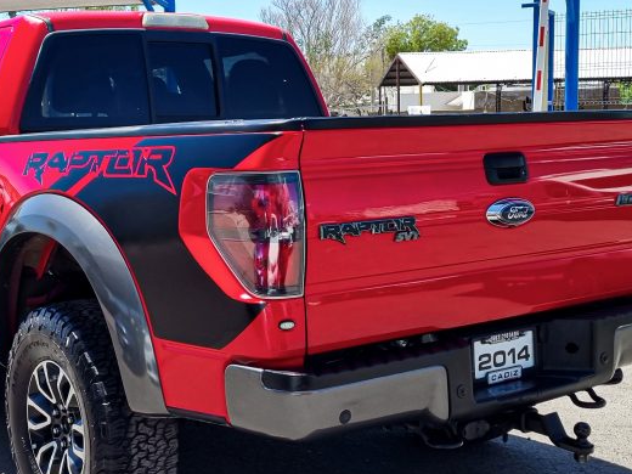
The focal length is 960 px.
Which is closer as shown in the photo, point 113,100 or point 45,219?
point 45,219

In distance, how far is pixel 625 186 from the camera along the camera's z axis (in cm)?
366

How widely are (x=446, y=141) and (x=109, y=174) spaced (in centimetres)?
111

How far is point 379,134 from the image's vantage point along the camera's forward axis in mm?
2892

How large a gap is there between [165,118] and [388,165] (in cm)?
190

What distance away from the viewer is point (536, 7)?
1473cm

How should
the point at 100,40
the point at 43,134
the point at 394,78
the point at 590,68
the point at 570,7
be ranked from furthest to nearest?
1. the point at 394,78
2. the point at 590,68
3. the point at 570,7
4. the point at 100,40
5. the point at 43,134

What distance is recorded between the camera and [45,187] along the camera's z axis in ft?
11.3

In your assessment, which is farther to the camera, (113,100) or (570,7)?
(570,7)

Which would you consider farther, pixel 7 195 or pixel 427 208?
pixel 7 195

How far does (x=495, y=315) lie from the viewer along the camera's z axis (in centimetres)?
326

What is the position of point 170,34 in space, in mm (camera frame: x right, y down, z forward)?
(-710, -991, 4630)

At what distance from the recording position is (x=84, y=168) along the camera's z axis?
129 inches

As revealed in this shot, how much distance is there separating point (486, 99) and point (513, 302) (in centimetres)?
3274

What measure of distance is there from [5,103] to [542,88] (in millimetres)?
8792

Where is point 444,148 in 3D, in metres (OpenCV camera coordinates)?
(0.40, -0.28, 3.07)

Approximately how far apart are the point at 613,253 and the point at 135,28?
2.39m

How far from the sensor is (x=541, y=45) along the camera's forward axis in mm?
11920

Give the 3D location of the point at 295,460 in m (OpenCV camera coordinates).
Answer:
(-0.09, 1.01, 4.36)

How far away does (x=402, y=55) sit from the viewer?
1527 inches

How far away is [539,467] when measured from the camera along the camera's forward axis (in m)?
4.34

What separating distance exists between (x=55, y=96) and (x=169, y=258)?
5.03 ft

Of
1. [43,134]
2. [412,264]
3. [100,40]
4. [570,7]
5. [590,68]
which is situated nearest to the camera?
[412,264]
